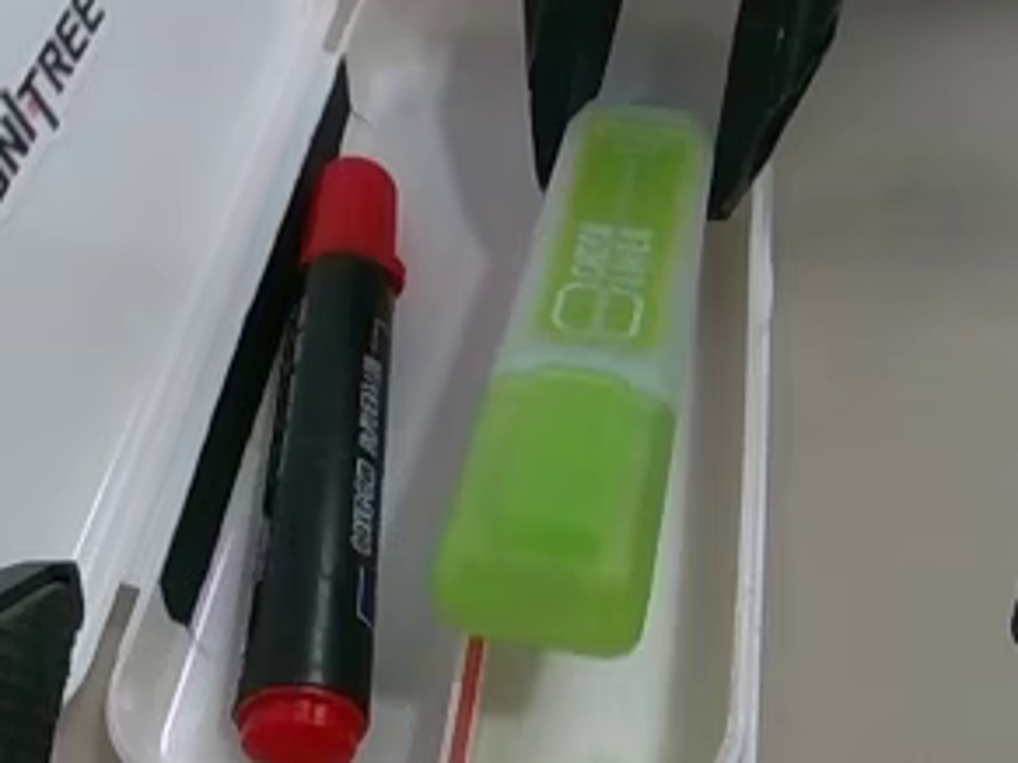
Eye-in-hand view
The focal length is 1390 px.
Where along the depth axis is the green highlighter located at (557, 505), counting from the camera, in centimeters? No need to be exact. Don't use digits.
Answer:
eighteen centimetres
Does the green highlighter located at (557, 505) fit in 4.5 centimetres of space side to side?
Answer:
yep
